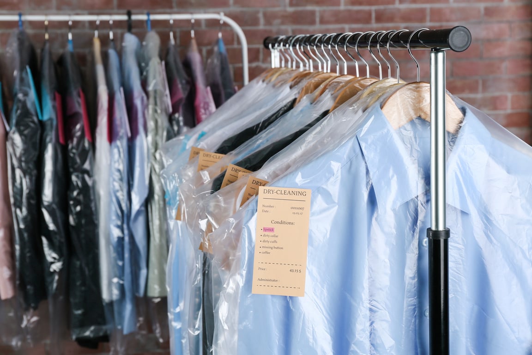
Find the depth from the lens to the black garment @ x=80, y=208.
Approx. 267.5 centimetres

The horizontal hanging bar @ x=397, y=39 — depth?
Approx. 174.4 centimetres

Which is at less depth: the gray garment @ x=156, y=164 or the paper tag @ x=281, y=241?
The paper tag

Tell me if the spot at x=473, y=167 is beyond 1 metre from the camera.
Yes

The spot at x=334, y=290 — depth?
Approx. 175.2 centimetres

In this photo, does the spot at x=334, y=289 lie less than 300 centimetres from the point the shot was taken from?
Yes

